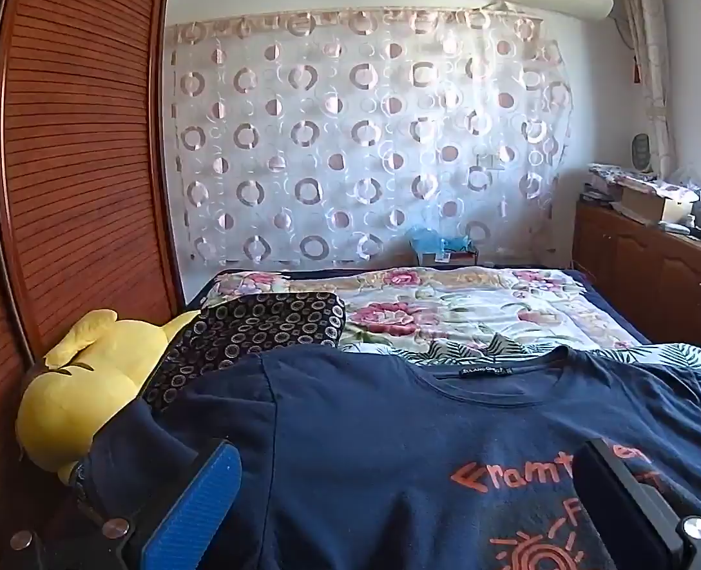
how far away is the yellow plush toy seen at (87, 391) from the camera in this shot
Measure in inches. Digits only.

20.3

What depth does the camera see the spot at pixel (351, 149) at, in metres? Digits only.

2.016

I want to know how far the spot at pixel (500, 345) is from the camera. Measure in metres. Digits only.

0.910

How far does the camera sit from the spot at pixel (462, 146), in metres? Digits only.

1.990

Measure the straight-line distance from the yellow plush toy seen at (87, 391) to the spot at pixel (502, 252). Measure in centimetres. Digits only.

211.8

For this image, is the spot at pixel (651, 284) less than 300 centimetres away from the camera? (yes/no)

Yes

